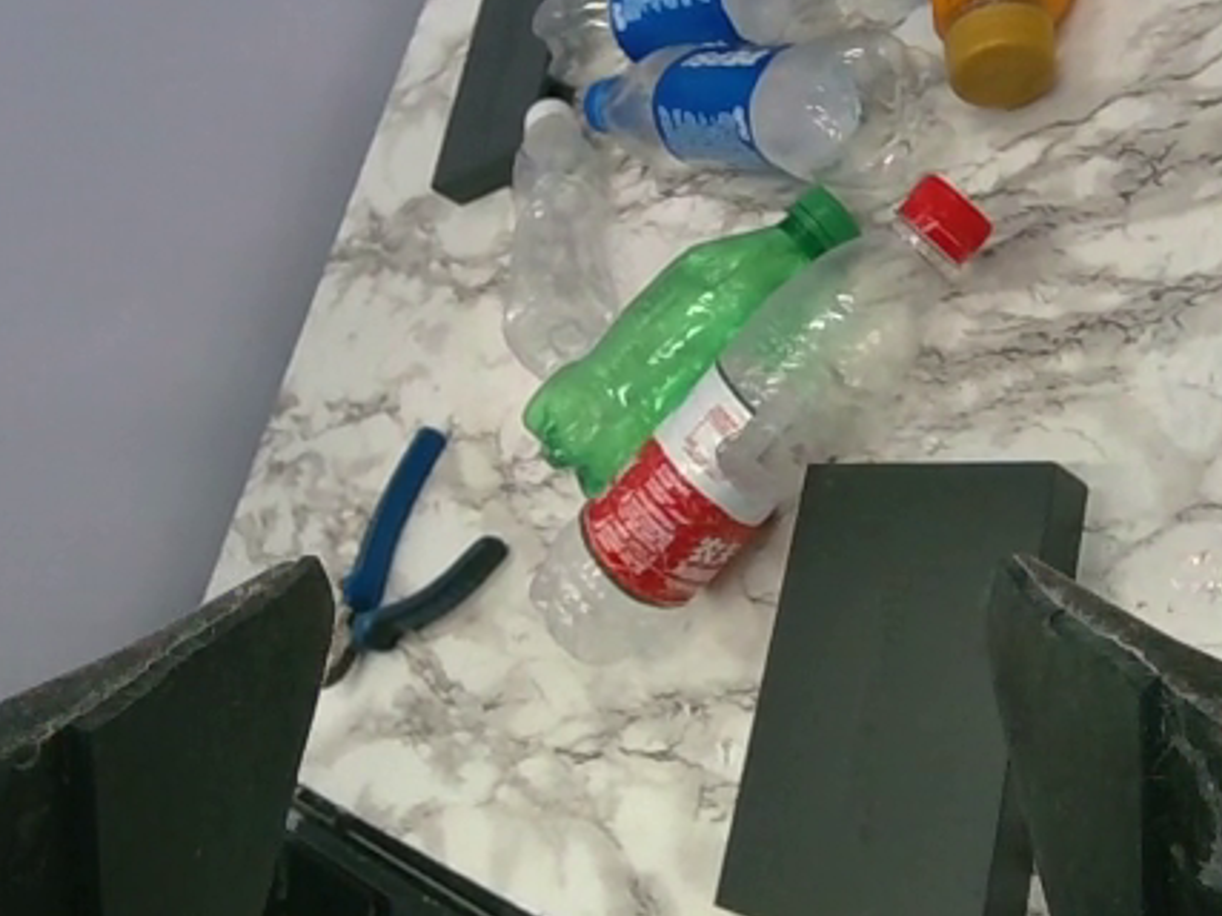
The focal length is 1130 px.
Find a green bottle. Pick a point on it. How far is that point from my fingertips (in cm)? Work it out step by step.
Where the fingertips would meet: pixel (651, 585), depth: about 14.9 cm
Green bottle: pixel (593, 413), depth: about 45.5 cm
Ahead = object depth - fingertip depth = 45.5 - 14.9 = 30.6 cm
Right of the fingertips: about -3.5 cm
Down from the fingertips: about -2.9 cm
Straight-line distance = sqrt(ahead^2 + right^2 + down^2) = sqrt(30.6^2 + (-3.5)^2 + (-2.9)^2) = 30.9 cm
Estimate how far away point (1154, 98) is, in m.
0.399
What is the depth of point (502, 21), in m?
0.732
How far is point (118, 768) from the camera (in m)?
0.096
